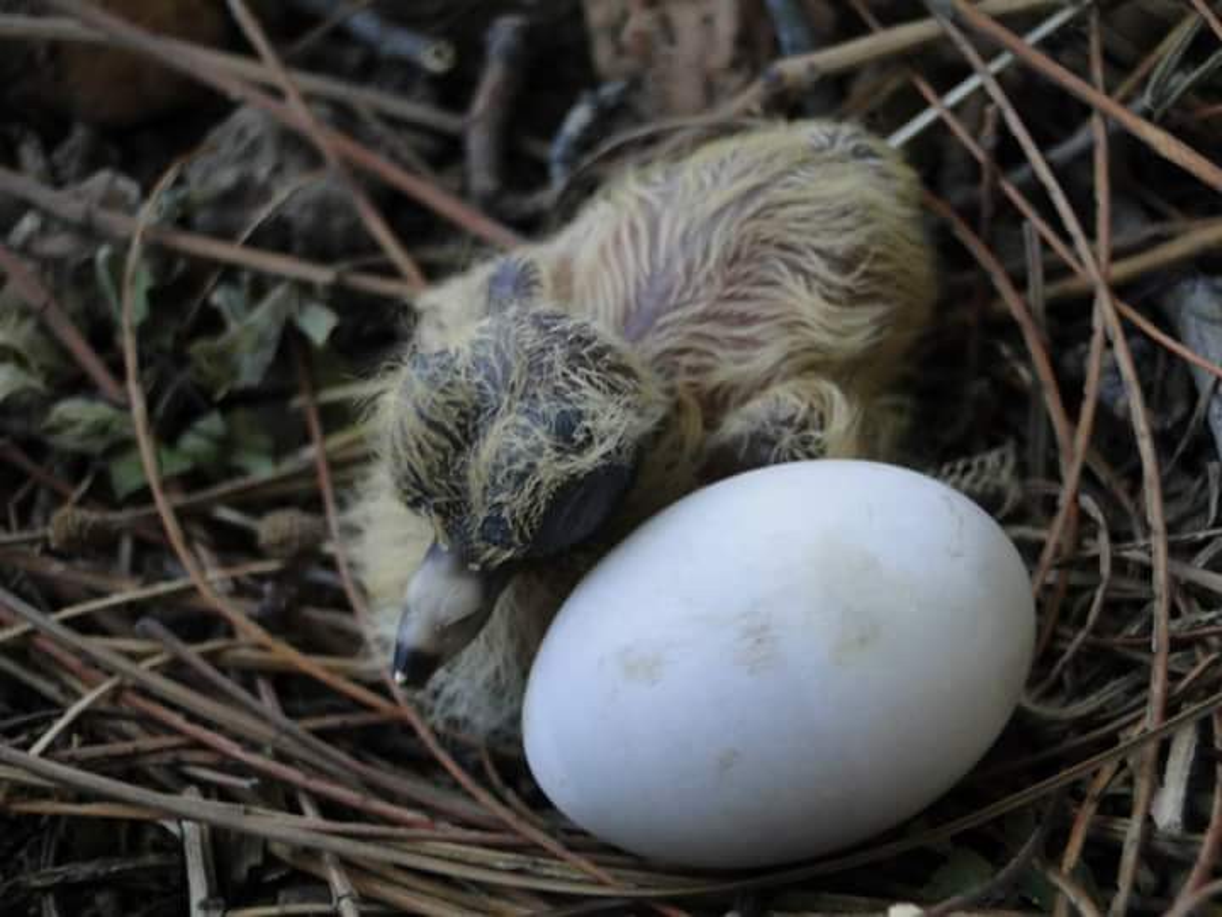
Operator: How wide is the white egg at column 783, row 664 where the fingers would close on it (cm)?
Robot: Roughly 2.1 cm.
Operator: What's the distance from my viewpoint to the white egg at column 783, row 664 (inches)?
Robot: Estimated at 4.2 in.
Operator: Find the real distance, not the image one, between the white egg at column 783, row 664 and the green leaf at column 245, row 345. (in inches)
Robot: Approximately 2.2 in.
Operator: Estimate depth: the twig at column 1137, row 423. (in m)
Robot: Looks like 0.122 m.
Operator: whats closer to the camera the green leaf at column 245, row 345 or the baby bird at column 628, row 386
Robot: Looks like the baby bird.
